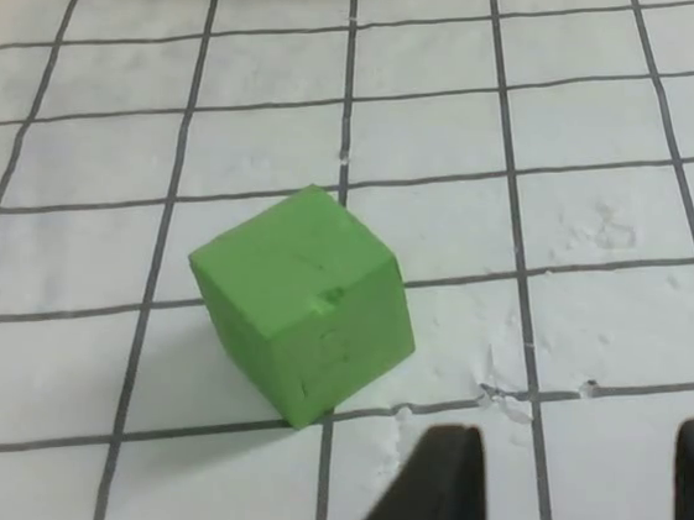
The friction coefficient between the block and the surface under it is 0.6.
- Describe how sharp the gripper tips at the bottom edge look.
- Blurry and out of focus
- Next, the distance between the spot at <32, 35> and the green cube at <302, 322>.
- roughly 19.0 cm
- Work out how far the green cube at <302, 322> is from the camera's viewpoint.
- roughly 21.9 cm
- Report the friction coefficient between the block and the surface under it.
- 0.6
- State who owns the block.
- I can't tell who owns the block from the photo.
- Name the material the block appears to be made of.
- Possibly painted wood or foam
